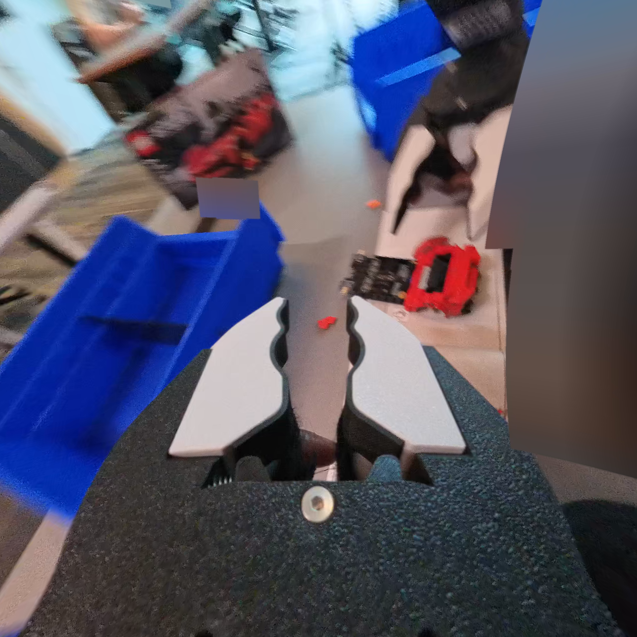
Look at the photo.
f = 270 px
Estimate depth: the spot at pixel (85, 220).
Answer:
252cm or so.
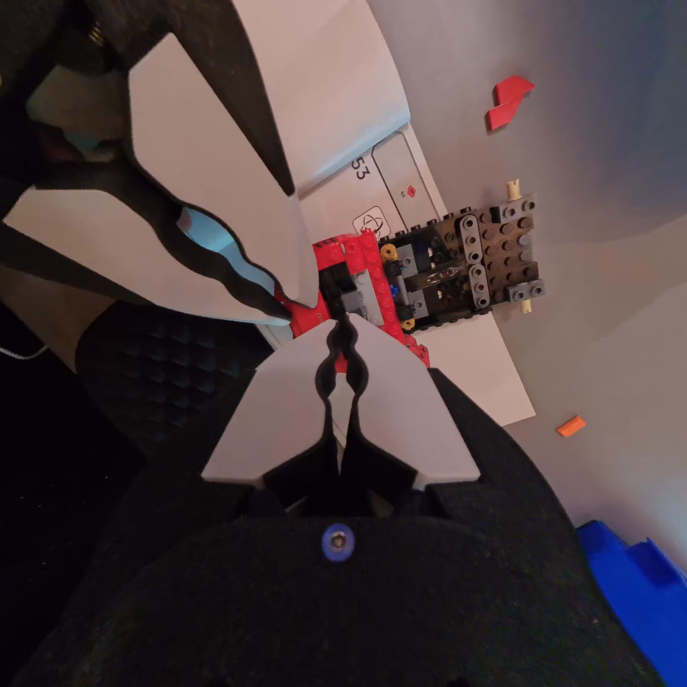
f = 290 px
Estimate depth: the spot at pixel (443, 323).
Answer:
17cm or so.
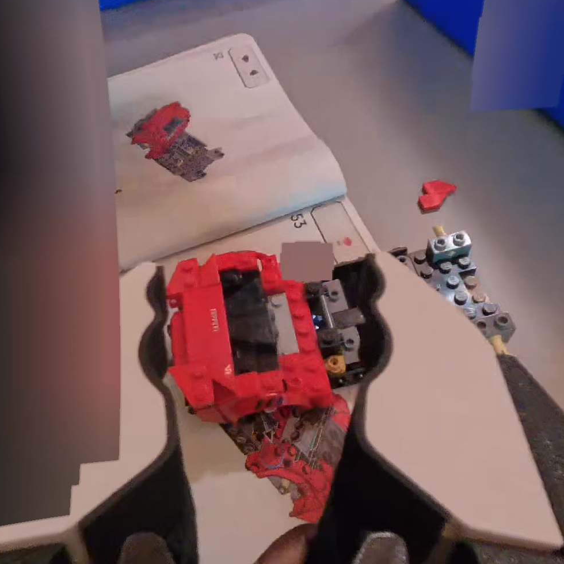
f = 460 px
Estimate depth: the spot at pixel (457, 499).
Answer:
6cm or so.
